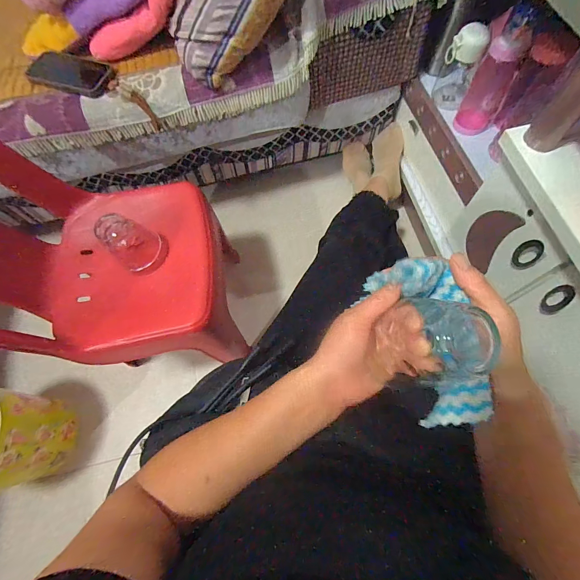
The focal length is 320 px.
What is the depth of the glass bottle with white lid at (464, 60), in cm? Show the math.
Edges: (480, 22), (439, 108)
True span across the line of sight ≈ 20.6 cm
Apparent span = √((480 - 439)² + (108 - 22)²) = 95 px
Depth = focal length · true span / apparent span = 320 · 20.6 / 95 = 69.4 cm
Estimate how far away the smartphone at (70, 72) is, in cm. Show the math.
Edges: (27, 67), (109, 89)
True span across the line of sight ≈ 16.1 cm
Apparent span = √((109 - 27)² + (89 - 67)²) = 85 px
Depth = focal length · true span / apparent span = 320 · 16.1 / 85 = 60.6 cm
